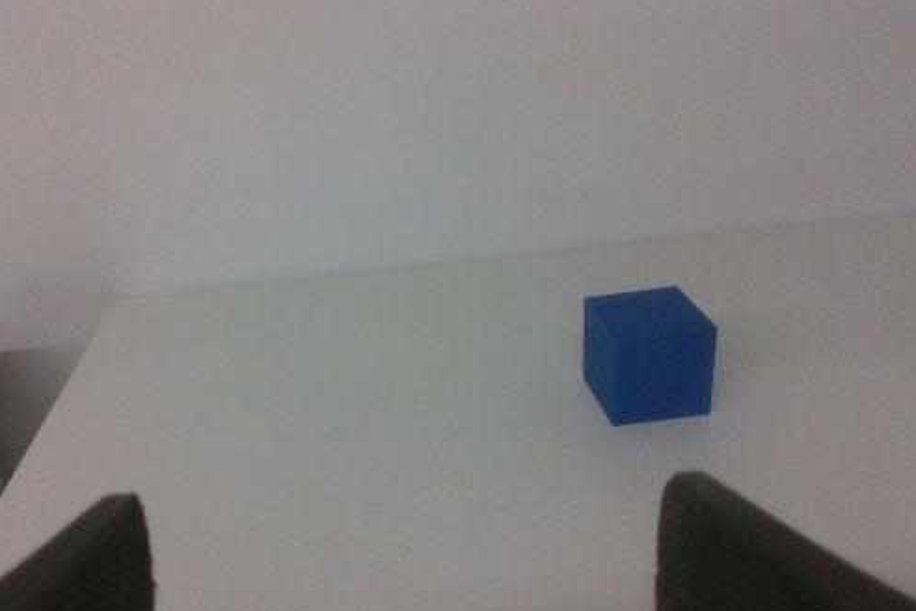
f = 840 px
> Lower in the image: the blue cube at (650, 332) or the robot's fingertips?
the robot's fingertips
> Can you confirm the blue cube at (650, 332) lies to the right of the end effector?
yes
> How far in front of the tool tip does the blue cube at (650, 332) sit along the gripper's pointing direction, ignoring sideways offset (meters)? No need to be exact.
0.29
